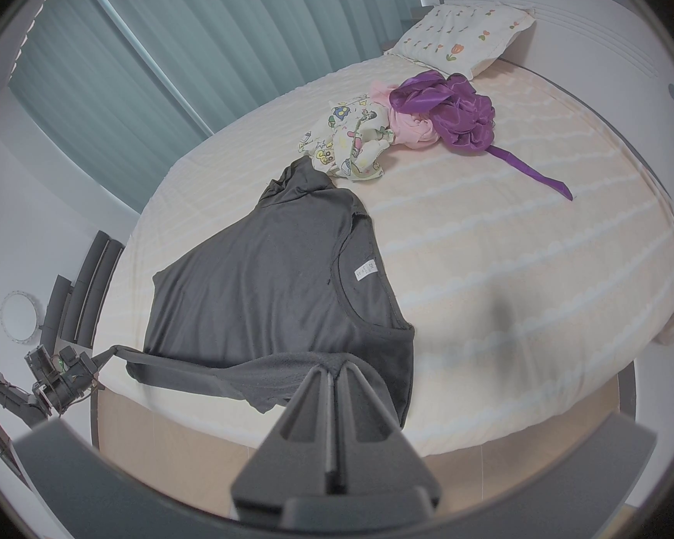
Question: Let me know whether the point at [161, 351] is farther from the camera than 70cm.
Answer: No.

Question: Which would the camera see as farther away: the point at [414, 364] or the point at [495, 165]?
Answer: The point at [495, 165].

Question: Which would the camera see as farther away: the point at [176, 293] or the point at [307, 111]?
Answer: The point at [307, 111].

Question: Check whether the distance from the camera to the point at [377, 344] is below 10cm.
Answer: No.

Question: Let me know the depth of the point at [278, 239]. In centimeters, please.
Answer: Approximately 34.9cm.

